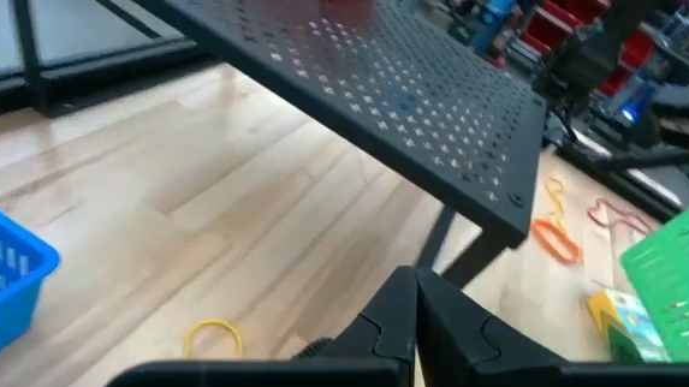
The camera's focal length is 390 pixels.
**Question:** If the gripper moves 0.1 m in the direction it points, is it still short of the blue basket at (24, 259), or not? Write 1 for yes and 0 for no.
**Answer:** 0

**Question:** Left or right of the gripper: the blue basket?
**Answer:** Left

